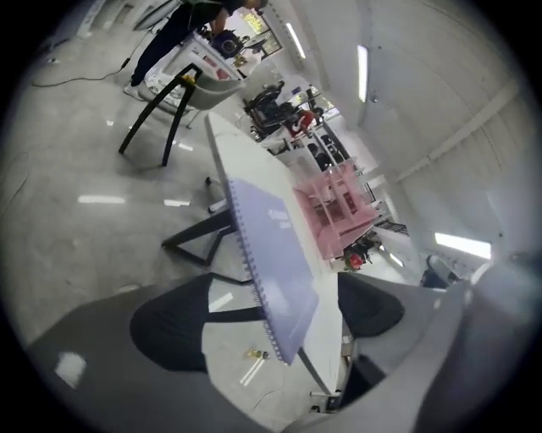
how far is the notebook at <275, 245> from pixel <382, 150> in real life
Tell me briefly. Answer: That's roughly 13.8 feet.
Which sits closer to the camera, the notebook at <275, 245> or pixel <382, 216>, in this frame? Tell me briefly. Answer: Pretty sure it's the notebook at <275, 245>.
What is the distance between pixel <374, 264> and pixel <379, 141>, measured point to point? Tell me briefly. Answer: Just about 16.5 feet.
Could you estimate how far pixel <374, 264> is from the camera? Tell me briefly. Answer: The camera is 15.4 feet from pixel <374, 264>.
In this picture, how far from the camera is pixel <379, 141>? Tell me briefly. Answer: Maybe 8.2 feet.
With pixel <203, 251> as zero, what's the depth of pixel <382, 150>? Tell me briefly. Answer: Around 5.7 feet, I think.
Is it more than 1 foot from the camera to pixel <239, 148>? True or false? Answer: false
